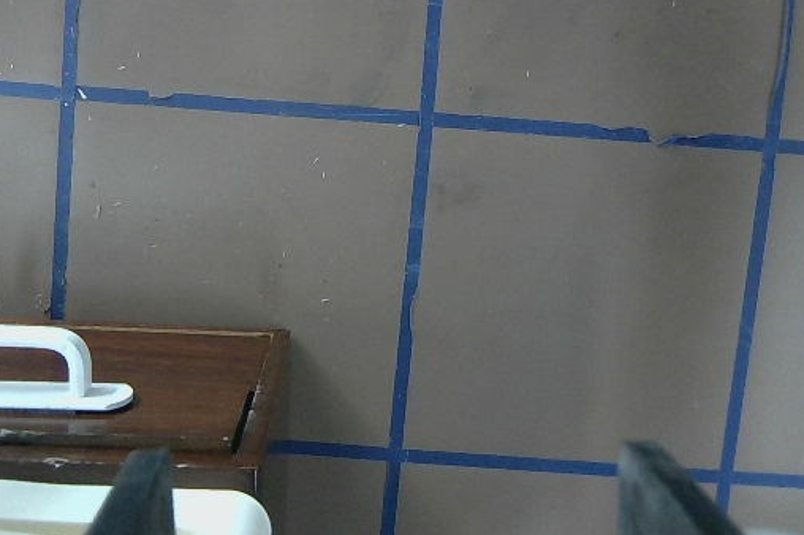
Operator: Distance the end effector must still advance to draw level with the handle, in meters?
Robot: 0.198
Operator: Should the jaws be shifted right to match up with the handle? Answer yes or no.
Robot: No
